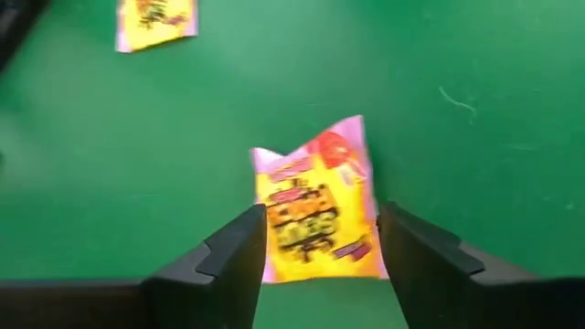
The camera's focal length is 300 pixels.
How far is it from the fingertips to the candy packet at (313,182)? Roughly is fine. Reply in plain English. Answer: Around 4 centimeters, I'd say.
